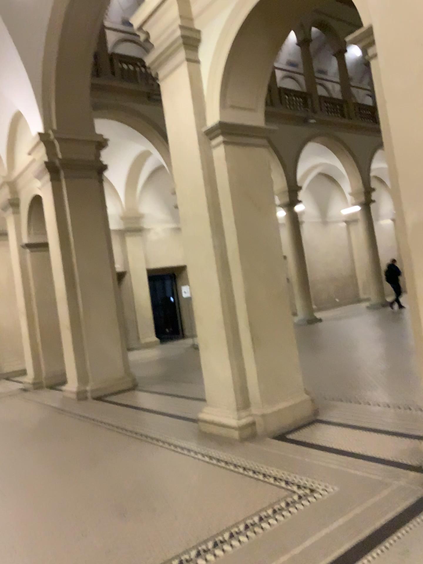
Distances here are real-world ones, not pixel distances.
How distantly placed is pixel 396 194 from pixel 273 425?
8.68 ft

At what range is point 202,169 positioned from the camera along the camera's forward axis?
193 inches

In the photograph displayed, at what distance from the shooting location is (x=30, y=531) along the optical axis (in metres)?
3.41

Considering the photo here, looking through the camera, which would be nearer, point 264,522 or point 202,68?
point 264,522

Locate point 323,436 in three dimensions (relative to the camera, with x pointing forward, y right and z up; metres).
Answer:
(4.56, 1.10, -1.55)

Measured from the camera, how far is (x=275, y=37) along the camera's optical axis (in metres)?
4.72

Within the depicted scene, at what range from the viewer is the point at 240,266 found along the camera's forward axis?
482 cm

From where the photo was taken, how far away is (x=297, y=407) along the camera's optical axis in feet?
16.2

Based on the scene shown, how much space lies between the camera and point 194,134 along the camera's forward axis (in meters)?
4.94

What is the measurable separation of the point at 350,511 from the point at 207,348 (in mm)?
2289

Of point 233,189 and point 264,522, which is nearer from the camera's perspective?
point 264,522

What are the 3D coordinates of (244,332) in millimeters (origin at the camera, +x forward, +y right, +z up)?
(4773, 345, -575)

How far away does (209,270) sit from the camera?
15.9 ft

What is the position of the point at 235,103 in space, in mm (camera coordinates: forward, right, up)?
(4863, 260, 1778)

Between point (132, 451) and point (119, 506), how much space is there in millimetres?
1253

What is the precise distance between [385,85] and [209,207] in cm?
222

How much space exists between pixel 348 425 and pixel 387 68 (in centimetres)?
331

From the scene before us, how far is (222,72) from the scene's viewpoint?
471 cm

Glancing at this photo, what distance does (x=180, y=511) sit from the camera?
3387 mm

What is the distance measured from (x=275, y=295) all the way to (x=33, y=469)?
9.93ft
